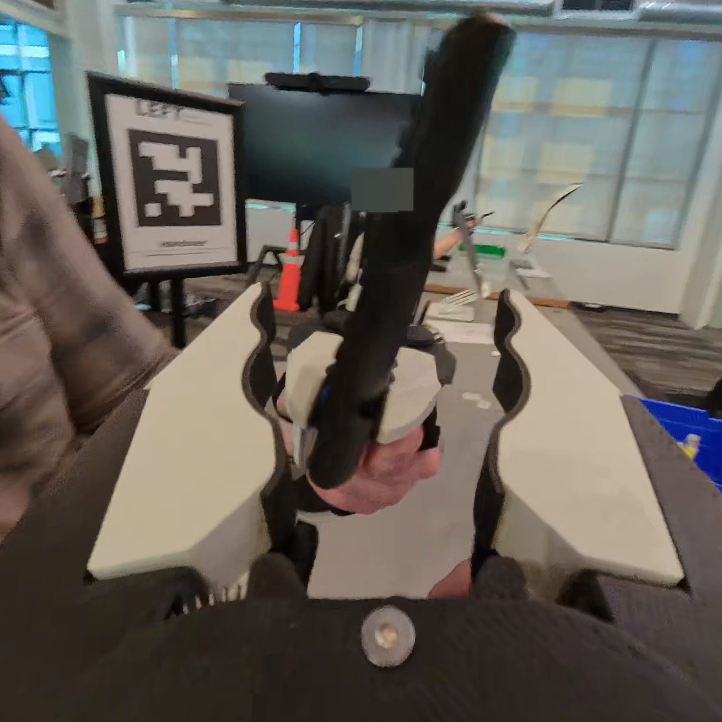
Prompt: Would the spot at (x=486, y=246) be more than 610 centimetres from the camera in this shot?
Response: No.

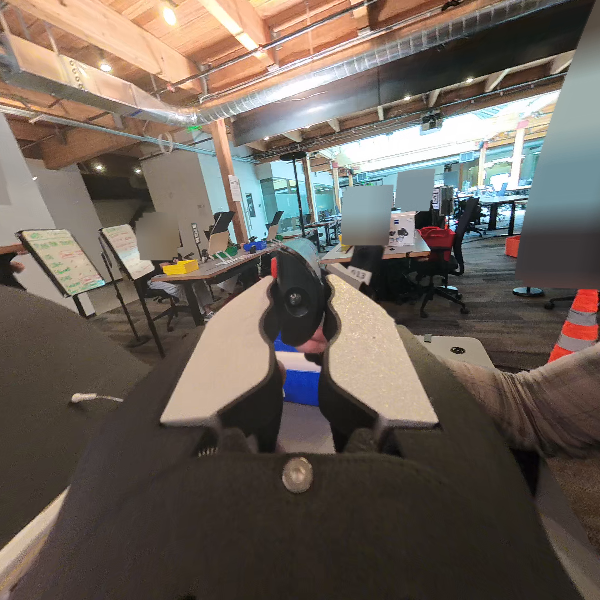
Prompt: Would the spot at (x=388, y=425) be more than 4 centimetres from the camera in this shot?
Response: Yes.

